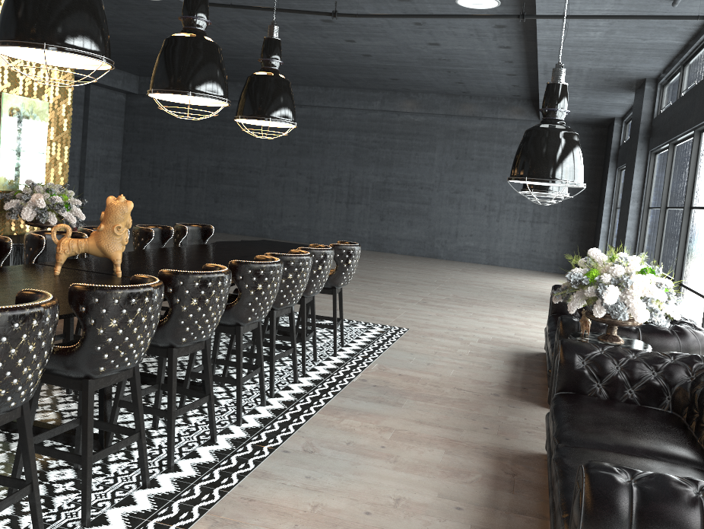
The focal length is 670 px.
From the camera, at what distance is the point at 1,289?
140 inches

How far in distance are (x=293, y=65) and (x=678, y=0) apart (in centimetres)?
1036

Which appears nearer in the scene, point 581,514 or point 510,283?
point 581,514

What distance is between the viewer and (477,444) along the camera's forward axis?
4.56 meters

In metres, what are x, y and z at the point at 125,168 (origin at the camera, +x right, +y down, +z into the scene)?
(-6.87, -2.90, 20.46)

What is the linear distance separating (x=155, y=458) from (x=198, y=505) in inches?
24.0

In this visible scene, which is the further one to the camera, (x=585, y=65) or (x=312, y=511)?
(x=585, y=65)

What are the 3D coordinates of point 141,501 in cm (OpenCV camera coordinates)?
(-103, 116, 335)

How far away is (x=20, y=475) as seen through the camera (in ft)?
10.5

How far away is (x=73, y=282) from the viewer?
4.00 meters

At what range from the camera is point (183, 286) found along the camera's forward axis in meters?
3.64

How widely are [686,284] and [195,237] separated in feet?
17.6

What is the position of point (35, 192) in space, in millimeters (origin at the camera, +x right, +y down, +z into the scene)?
(-3459, -791, 7405)

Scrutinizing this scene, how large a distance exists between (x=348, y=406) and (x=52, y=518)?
2.40m

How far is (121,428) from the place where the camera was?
3483 millimetres

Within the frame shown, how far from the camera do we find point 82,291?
2.96 metres

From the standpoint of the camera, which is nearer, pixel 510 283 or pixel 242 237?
pixel 510 283

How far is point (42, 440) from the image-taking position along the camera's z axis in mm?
3308

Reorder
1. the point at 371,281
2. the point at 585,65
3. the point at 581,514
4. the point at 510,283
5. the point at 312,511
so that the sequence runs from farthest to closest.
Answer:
the point at 510,283, the point at 371,281, the point at 585,65, the point at 312,511, the point at 581,514

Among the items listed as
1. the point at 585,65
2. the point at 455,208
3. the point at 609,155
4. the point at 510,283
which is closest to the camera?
the point at 585,65

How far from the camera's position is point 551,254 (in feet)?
56.6

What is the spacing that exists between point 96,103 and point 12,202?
12.9 meters

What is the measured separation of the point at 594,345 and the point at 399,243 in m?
14.0
